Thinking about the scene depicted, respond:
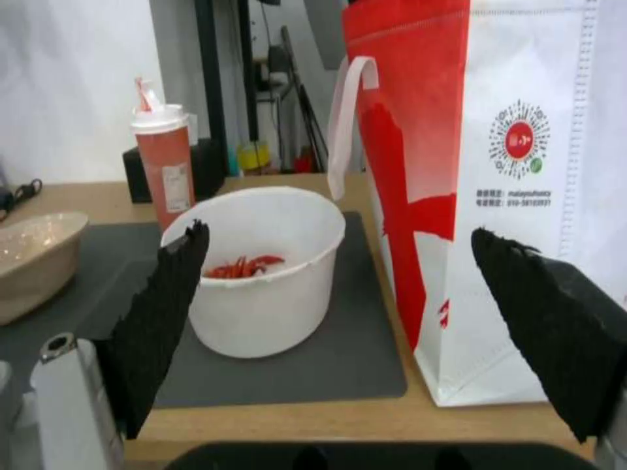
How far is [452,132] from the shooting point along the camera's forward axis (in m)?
0.257

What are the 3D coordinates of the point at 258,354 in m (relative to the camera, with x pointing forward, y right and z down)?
(0.365, -0.064, 0.103)

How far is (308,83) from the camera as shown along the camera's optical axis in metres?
2.994

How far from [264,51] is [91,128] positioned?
2.036 meters

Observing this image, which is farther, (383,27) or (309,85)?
(309,85)

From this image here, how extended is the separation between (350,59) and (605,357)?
31.0 centimetres

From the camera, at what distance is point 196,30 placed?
1.025 m

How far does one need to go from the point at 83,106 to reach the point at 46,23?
162 mm

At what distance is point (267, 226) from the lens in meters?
0.518

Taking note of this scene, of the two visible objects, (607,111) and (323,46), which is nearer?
(607,111)

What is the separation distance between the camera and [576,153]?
0.808ft

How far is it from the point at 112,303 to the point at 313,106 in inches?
123.04

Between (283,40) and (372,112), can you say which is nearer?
(372,112)

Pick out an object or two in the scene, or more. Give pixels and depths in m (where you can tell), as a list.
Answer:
- white bowl (264,267)
- takeout bag (496,164): 0.253 m

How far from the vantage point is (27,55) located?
844mm

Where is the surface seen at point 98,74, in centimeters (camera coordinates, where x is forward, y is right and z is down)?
(84.9, -58.4, -32.6)

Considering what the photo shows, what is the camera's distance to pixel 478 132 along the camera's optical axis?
251 mm

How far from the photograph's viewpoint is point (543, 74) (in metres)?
0.241
